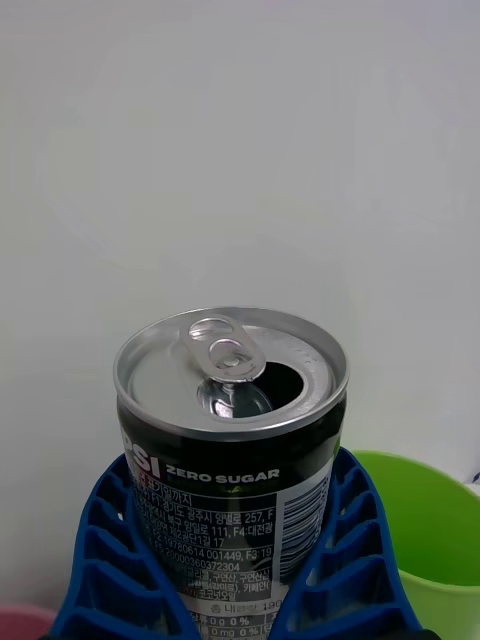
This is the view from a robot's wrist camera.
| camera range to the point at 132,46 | 20.7 cm. |
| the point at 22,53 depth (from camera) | 18.2 cm. |
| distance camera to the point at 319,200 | 31.3 cm. |
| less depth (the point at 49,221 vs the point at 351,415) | The point at 49,221. |
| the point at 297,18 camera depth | 26.1 cm. |
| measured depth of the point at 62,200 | 20.6 cm. |
